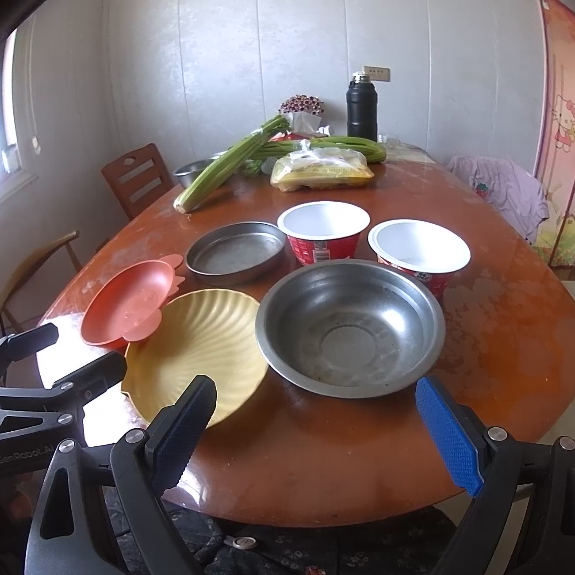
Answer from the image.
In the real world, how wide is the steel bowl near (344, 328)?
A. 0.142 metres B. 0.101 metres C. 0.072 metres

A

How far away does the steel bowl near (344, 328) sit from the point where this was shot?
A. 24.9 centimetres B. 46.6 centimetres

A

